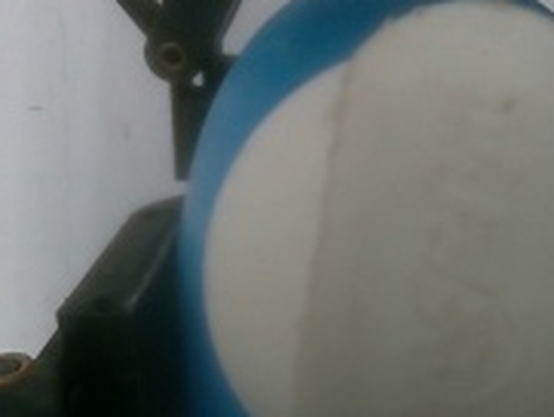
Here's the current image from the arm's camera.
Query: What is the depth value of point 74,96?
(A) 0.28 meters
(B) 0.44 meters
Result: A
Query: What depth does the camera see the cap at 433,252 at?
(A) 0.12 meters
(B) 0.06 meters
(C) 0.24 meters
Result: B
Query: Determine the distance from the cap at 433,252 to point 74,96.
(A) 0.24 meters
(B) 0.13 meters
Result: A
